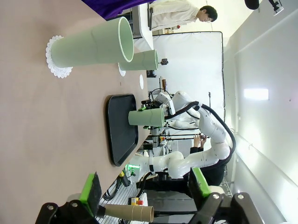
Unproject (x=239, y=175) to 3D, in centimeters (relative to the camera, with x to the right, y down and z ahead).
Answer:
(227.0, 149.2, 354.3)

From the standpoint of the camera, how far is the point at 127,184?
1.015 metres

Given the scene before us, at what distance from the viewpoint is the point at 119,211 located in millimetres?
737

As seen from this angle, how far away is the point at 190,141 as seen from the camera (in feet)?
8.951

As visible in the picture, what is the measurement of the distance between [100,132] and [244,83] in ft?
11.877

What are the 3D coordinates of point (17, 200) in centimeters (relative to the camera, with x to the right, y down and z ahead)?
(-20.8, 13.8, 18.7)

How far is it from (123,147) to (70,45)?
0.501m

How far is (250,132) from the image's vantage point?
3050mm

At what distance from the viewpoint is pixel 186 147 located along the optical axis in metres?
2.736

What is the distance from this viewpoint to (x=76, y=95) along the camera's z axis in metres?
0.392

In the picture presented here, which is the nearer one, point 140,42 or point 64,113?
point 64,113

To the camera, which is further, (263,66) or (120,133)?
(263,66)

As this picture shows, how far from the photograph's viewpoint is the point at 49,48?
28.6 centimetres

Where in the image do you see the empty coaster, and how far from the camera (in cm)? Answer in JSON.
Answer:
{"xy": [140, 81], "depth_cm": 106.0}

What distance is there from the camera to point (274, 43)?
73.95 inches

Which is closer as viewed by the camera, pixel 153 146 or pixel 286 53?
pixel 286 53

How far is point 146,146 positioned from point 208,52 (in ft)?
7.995

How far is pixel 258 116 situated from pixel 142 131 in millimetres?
2675
